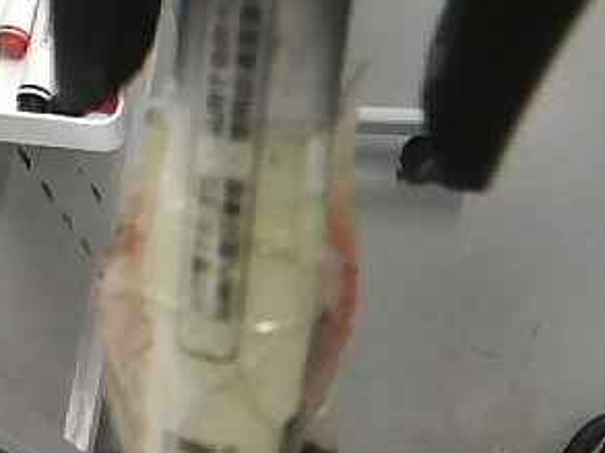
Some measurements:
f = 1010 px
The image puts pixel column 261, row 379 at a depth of 91 mm.
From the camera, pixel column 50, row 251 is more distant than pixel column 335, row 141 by 491 mm.
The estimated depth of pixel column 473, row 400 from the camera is 1047 mm.
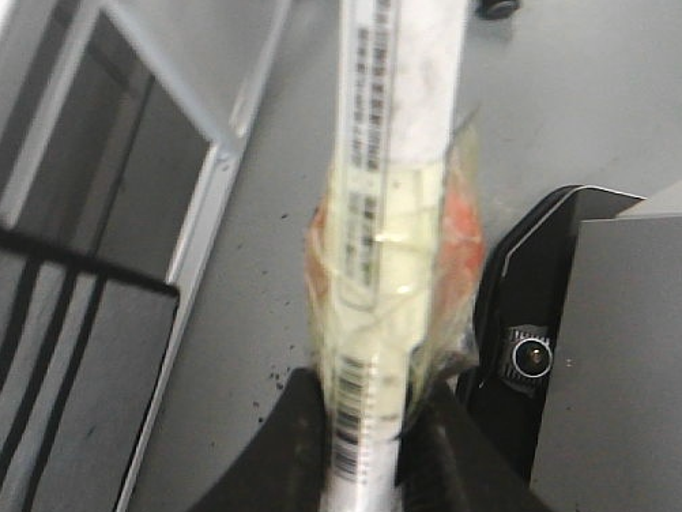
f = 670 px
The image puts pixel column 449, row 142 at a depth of 85 mm.
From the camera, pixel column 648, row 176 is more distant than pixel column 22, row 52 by 743 mm.
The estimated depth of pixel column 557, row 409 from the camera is 781 mm.
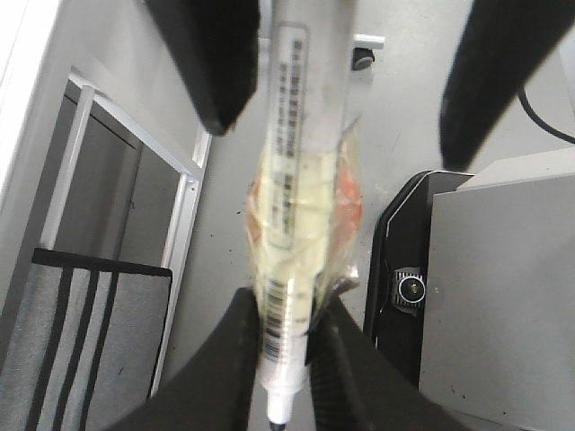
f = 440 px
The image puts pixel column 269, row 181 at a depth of 88 mm.
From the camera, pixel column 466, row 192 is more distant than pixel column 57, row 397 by 370 mm.
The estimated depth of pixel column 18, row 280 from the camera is 315 mm.
